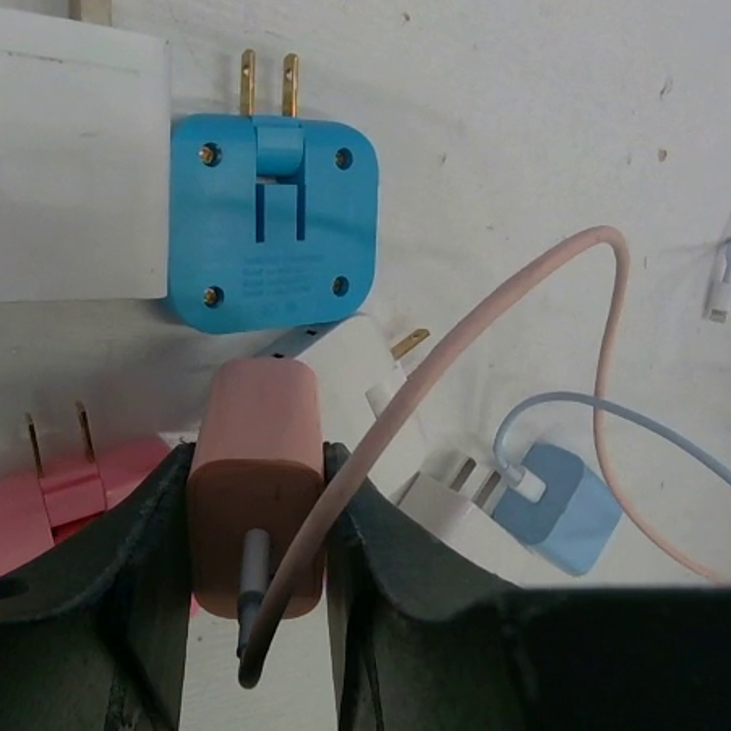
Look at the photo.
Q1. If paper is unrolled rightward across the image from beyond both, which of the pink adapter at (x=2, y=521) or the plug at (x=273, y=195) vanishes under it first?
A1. The pink adapter.

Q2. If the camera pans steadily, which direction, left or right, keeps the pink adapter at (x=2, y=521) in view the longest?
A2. Left.

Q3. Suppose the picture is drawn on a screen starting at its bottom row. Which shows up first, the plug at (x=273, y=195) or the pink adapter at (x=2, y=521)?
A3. The pink adapter.

